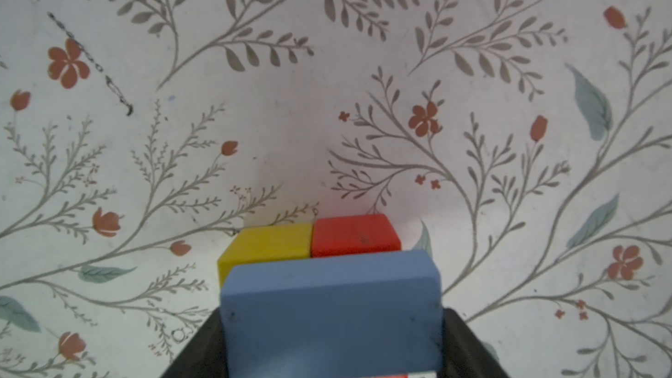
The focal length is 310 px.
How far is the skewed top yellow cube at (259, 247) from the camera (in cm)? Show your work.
Actual size ~ 3.3 cm
Endpoints: (217, 262), (311, 231)
Size in pixels = sqrt((311 - 217)**2 + (262 - 231)**2) = 99 px
Depth = focal length * actual size / size in pixels = 310 * 3.3 / 99 = 10.3 cm
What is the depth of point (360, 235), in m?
0.11
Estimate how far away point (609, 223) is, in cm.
13.2
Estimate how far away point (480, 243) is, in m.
0.13
